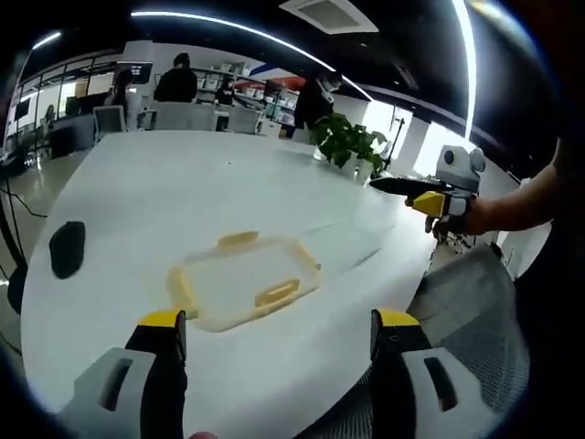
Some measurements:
the spot at pixel 210,185 distance from lens (metres)	0.424
white table in view	true
